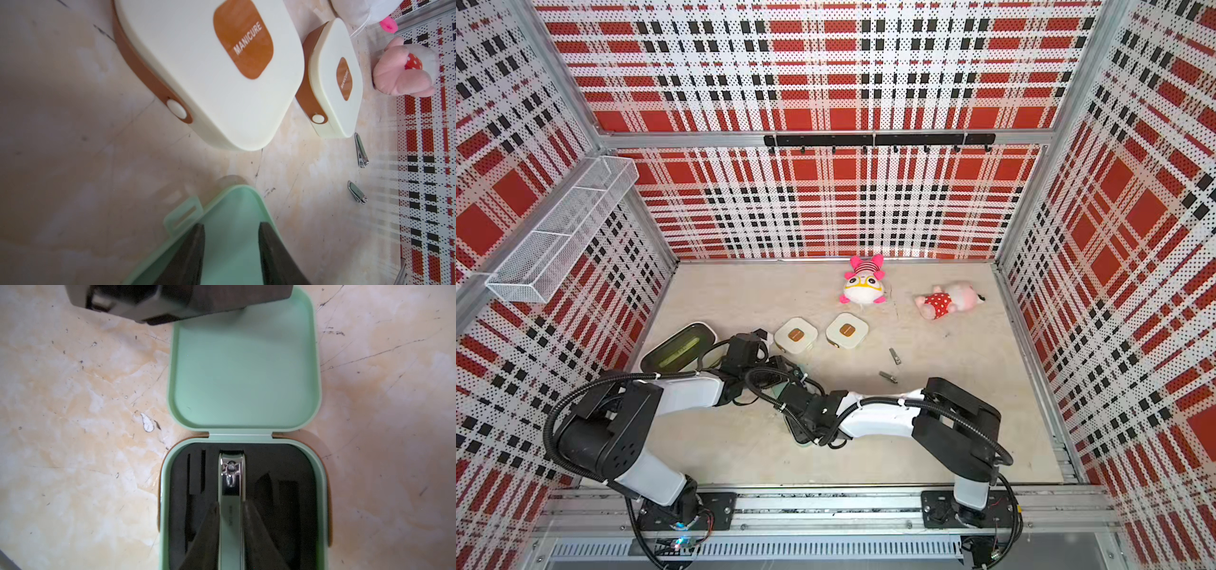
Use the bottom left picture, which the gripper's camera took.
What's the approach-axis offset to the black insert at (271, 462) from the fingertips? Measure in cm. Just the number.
2.8

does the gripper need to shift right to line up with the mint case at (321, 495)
yes

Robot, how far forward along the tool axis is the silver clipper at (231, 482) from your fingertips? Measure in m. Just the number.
0.021

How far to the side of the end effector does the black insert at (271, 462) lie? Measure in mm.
30 right

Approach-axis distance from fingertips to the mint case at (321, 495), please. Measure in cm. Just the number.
1.7

